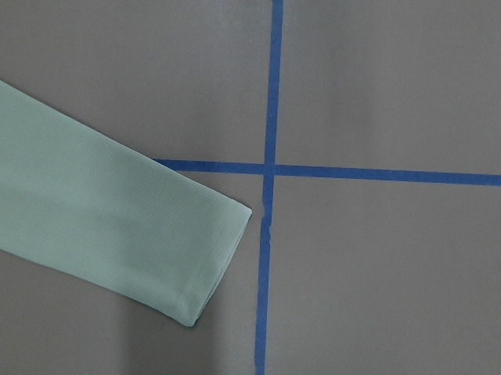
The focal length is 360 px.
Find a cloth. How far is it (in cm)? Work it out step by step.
Location: (92, 211)
Endpoints: (63, 271), (127, 147)
Size in the image = sqrt((127 - 63)^2 + (271 - 147)^2) = 140 px
Physical size: about 13.2 cm
Depth = focal length * physical size / size in the image = 360 * 13.2 / 140 = 33.9 cm
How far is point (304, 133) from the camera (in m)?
0.34
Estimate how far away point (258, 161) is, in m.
0.34
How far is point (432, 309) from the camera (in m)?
0.34
